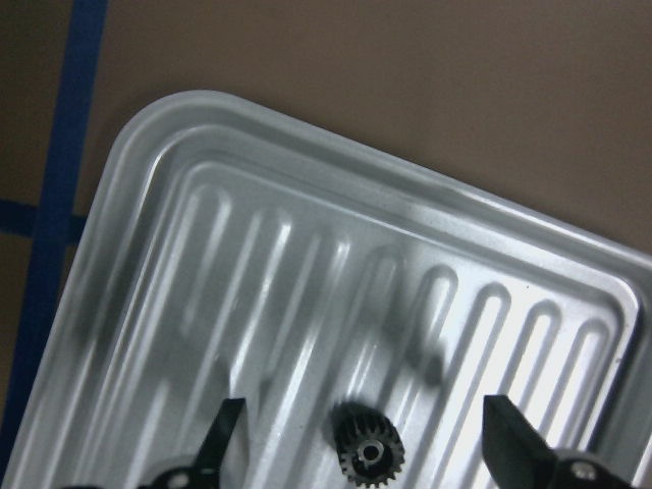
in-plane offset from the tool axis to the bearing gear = 0.1 centimetres right; 0.6 centimetres down.
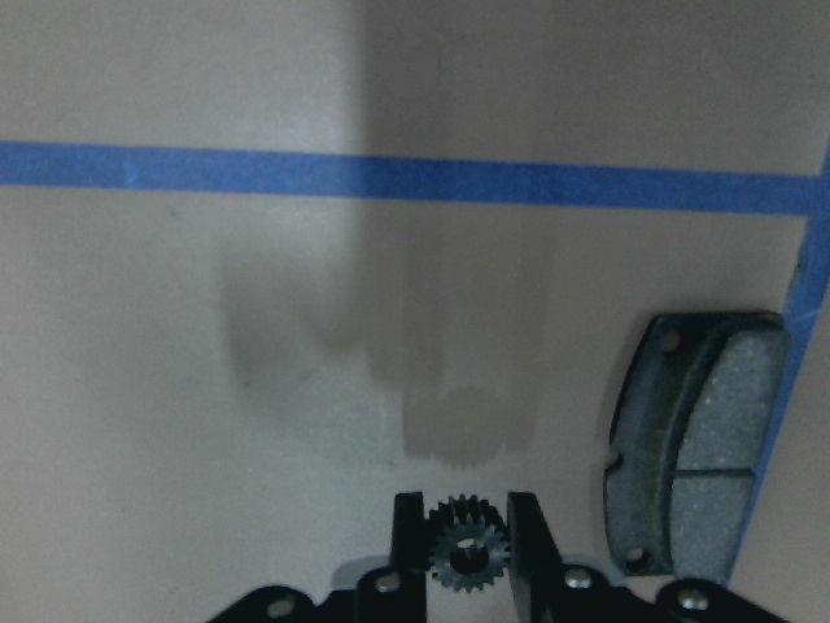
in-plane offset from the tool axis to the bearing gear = 0.1 centimetres right; 0.2 centimetres down.
